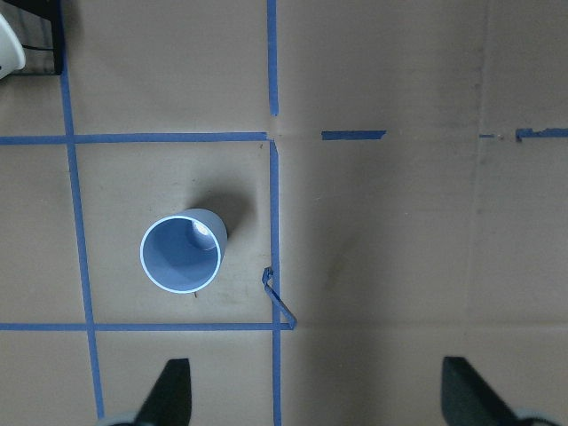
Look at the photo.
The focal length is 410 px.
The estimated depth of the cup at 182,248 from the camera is 19.0 inches.
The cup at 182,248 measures 3.2 inches across.
